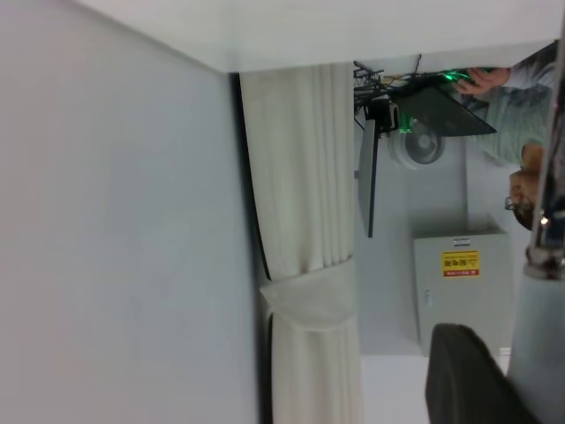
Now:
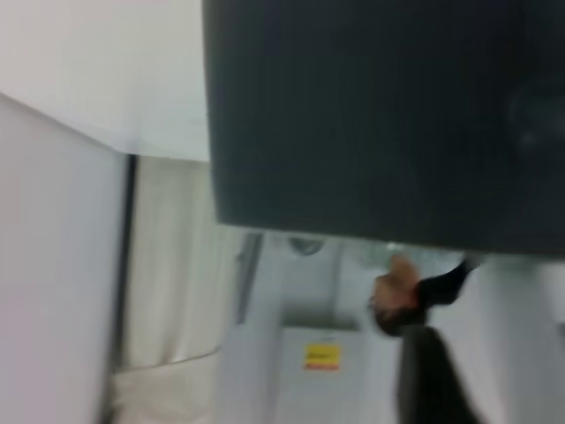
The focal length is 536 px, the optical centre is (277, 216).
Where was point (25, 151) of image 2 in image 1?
[137, 76]
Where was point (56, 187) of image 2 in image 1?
[172, 111]
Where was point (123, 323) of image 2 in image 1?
[258, 241]
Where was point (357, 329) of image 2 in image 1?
[496, 231]
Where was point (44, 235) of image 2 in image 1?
[171, 158]
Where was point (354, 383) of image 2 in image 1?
[500, 285]
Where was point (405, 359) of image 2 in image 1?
on the gripper
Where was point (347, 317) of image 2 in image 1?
[481, 221]
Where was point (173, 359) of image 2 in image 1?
[312, 268]
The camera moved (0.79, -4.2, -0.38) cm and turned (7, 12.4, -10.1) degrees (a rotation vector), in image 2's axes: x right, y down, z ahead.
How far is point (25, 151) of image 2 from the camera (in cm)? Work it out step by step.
Same point in image 1: (137, 76)
Lens distortion: small
Without the rotation = (137, 76) rotated by (-7, -12.4, 10.1) degrees = (33, 102)
Shift in y = 102 - 151 = -49 px
Pixels from centre = 102 - 216 = -114 px
Depth = (focal length * move down - pixels from centre * move ahead) / shift = (536 * (-4.2) - (-114) * (-0.38)) / (-49) = (-2251.2 - 43.32) / (-49) = -2294.52 / (-49) = 46.8 cm
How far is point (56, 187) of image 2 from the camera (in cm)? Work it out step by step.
Same point in image 1: (172, 111)
Lens distortion: small
Without the rotation = (172, 111) rotated by (-7, -12.4, 10.1) degrees = (64, 145)
Shift in y = 145 - 187 = -42 px
Pixels from centre = 145 - 216 = -71 px
Depth = (focal length * move down - pixels from centre * move ahead) / shift = (536 * (-4.2) - (-71) * (-0.38)) / (-42) = (-2251.2 - 26.98) / (-42) = -2278.18 / (-42) = 54.2 cm
